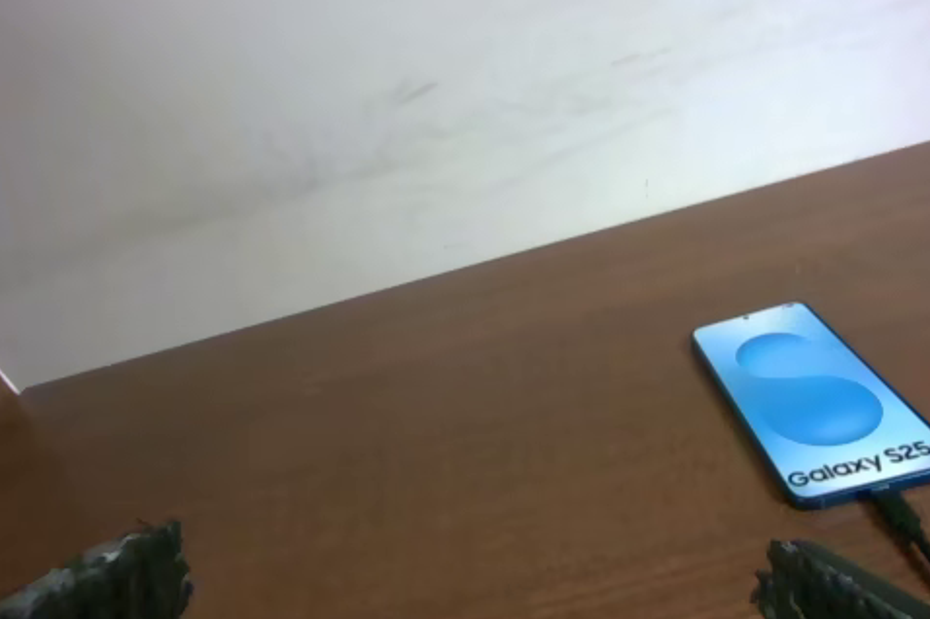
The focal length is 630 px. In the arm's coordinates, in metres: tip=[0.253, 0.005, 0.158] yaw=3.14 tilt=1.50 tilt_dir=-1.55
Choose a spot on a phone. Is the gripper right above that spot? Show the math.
Phone: pixel (845, 440)
Where the gripper would land: below the picture
Gap right in the picture ~ 0.134 m
Gap up in the picture ~ 0.175 m
Picture right, in the arm's axes = (cos(yaw), sin(yaw)) = (cos(3.14), sin(3.14)) = (-1.000, 0.002)
Picture up, in the arm's axes = (-sin(yaw), cos(yaw)) = (-0.002, -1.000)
Move = gap right * picture right + gap up * picture up = 0.134 * (-1.000, 0.002) + 0.175 * (-0.002, -1.000) = (-0.134, -0.175) m
Target = tip + move = (0.253, 0.005) + (-0.134, -0.175) = (0.119, -0.170) m
Length of the move = sqrt((-0.134)**2 + (-0.175)**2) = 0.220 m
Lined up (within 0.02 m)? 0.220 >= 0.02, so no
